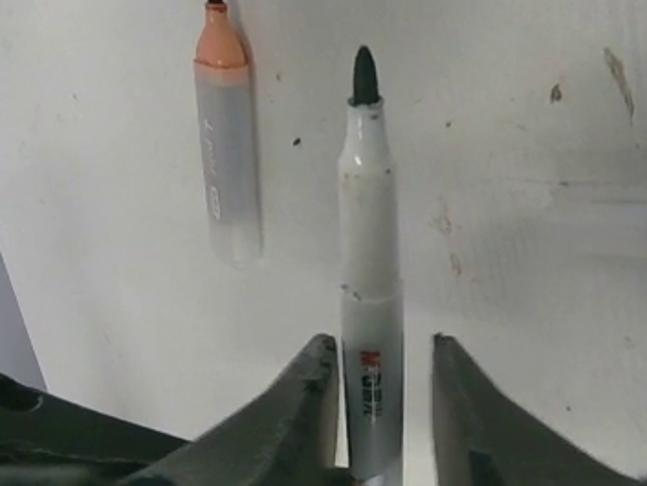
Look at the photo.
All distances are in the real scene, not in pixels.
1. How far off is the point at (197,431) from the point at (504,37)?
30.9 centimeters
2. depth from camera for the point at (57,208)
48.2 centimeters
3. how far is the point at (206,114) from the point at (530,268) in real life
13.6 centimeters
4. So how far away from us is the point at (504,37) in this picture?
16.7 centimeters
